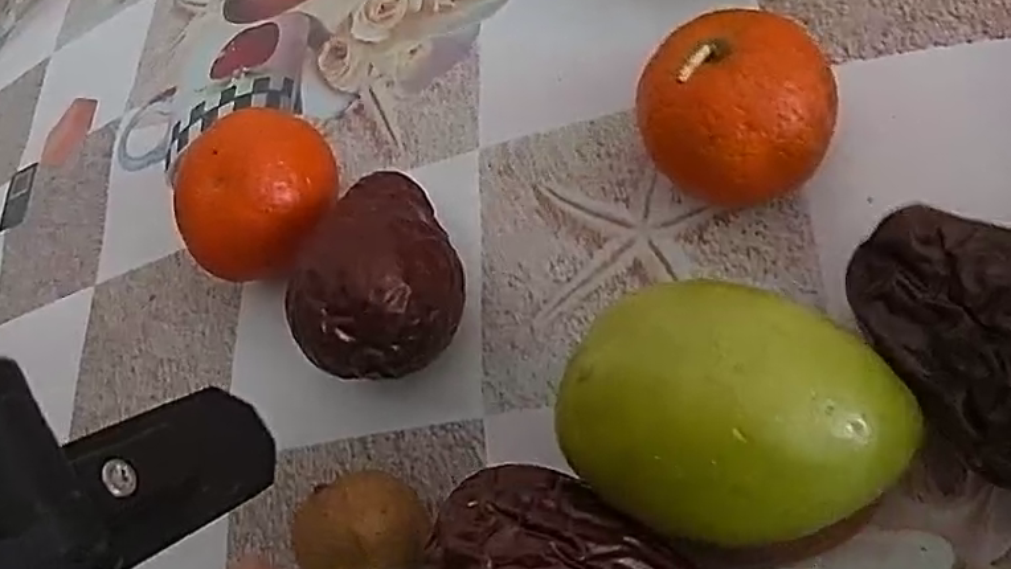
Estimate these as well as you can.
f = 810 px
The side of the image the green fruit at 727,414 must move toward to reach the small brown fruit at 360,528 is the left.
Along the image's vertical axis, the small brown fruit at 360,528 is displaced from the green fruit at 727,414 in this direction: down.
